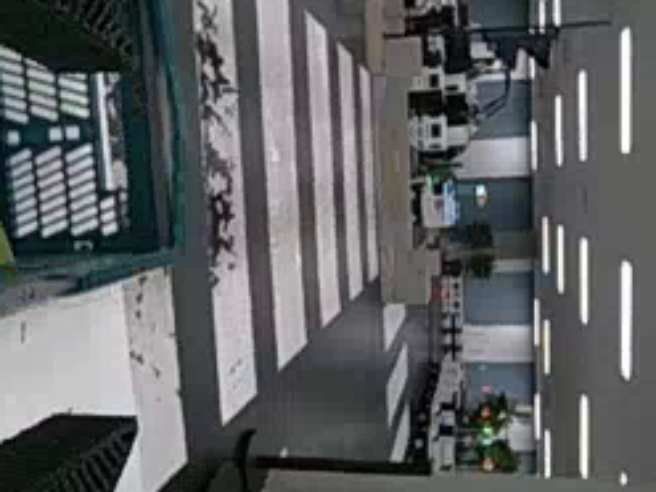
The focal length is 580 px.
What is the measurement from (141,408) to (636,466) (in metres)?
5.472

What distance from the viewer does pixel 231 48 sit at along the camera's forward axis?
2718 mm

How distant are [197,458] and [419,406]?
829.7 centimetres

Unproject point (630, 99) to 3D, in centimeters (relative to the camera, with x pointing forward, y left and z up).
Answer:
(562.4, -306.1, 148.7)

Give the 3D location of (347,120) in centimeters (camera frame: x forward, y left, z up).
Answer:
(511.3, -18.2, 112.2)

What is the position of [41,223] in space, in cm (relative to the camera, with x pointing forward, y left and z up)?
(45.4, 22.2, 1.8)

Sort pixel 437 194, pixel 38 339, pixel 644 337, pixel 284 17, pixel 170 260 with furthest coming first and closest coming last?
pixel 437 194, pixel 644 337, pixel 284 17, pixel 38 339, pixel 170 260

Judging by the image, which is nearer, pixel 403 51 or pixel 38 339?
pixel 38 339

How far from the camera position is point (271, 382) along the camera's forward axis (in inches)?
123.96

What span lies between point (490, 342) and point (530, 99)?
589.0 cm

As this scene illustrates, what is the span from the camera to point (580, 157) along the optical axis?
8.125 m

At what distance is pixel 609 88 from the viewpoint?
6.398 m

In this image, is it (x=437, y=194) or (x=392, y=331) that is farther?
(x=437, y=194)

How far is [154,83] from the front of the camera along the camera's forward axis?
41.3cm

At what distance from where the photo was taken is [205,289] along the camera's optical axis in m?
2.421

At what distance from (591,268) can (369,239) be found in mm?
3553

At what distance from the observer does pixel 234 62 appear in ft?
9.058

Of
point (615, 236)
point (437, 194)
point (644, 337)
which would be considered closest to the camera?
point (644, 337)

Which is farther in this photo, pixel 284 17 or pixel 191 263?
pixel 284 17

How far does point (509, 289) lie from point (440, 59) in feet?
22.474

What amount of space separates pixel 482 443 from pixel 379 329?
5100 mm

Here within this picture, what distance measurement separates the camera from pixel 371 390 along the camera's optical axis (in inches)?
235.21

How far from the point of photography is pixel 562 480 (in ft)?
9.232
